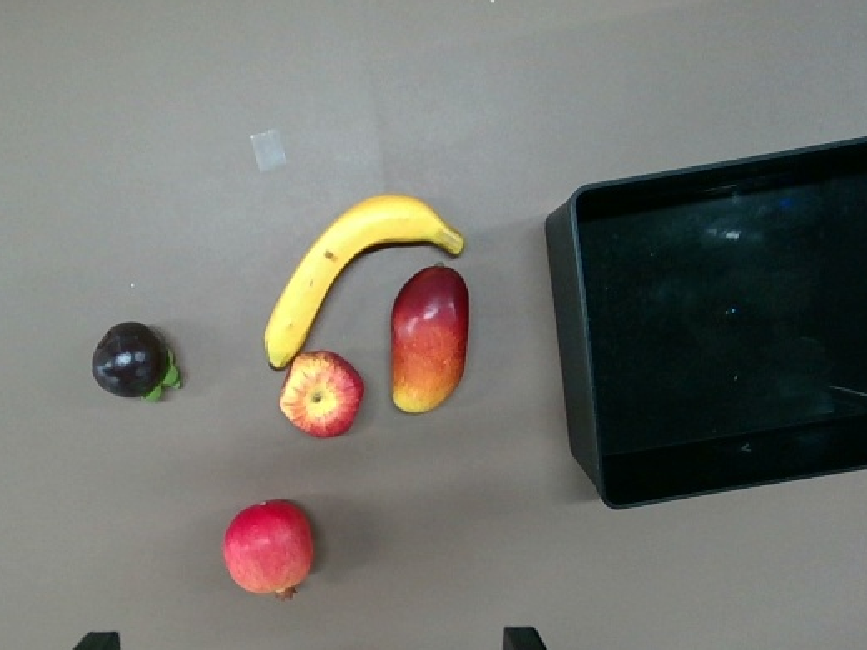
A caption banner slides in from one edge of the photo. From which edge, top or bottom, must it come to cover the banana before the apple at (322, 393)? top
If pixels are streamed from the bottom row upward, does the pomegranate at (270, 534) arrive after the banana? no
Moving your eyes downward from the top of the picture, which do you hit first: the apple or the pomegranate? the apple
If the image centre were the origin and the x-axis pointed right, would the pomegranate's x value be positive or negative? negative
